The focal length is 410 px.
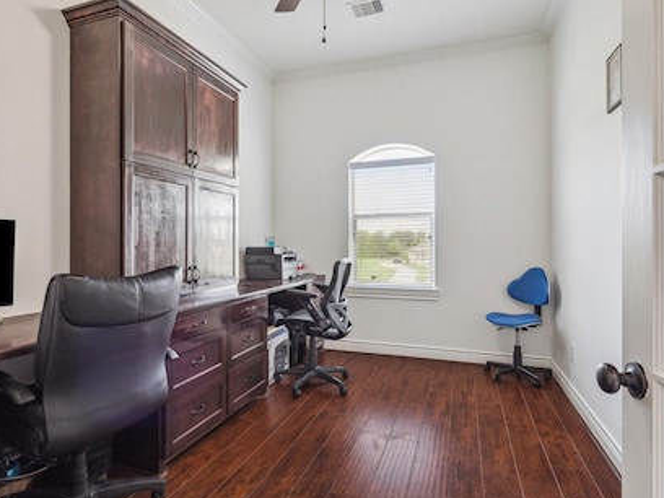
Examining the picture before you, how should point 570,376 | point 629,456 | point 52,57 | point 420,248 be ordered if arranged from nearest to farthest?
point 629,456
point 52,57
point 570,376
point 420,248

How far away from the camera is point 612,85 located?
7.60ft

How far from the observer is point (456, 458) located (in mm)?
2296

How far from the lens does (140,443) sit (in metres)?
2.01

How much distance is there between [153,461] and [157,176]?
5.02 ft

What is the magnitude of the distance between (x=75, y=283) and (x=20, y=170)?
1127mm

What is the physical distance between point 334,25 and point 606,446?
11.8 feet

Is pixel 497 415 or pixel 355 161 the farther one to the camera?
pixel 355 161

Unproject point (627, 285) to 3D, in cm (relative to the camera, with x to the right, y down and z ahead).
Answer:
(65, 8, 96)

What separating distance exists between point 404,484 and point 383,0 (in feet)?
10.9

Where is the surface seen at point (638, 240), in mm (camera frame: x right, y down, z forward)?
(621, -17, 887)

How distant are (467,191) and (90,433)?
12.0 feet

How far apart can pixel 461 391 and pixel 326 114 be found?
3049mm

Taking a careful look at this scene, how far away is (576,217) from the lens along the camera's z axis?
9.88ft

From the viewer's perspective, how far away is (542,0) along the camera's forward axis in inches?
134

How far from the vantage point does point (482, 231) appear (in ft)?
13.3

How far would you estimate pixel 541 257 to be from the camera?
12.8 feet

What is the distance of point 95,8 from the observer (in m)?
2.12

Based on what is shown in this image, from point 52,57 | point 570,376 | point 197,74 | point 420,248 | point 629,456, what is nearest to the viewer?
point 629,456

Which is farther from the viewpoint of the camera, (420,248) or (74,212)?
(420,248)

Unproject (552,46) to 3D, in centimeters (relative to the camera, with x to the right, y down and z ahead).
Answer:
(190, -176, 375)

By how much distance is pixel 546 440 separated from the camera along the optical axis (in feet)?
8.29

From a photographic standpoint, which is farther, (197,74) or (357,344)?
(357,344)
